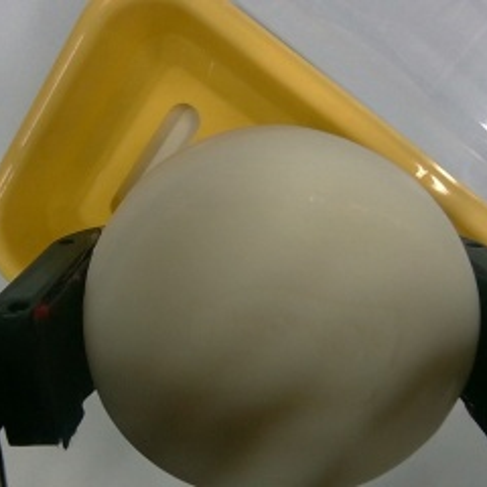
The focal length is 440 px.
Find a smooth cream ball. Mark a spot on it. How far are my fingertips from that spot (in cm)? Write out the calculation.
Where the fingertips would meet: pixel (260, 273), depth ≈ 11.4 cm
Smooth cream ball: pixel (281, 325), depth ≈ 7.0 cm
Ahead = object depth − fingertip depth = 7.0 − 11.4 = -4.4 cm
Right of the fingertips ≈ 0.0 cm
Down from the fingertips ≈ 0.5 cm
Straight-line distance = √(ahead² + right² + down²) = √((-4.4)² + 0.0² + 0.5²) = 4.4 cm
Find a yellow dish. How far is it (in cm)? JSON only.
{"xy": [159, 55], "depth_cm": 12.9}
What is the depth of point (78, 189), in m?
0.14
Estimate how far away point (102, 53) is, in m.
0.11
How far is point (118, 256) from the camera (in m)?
0.07
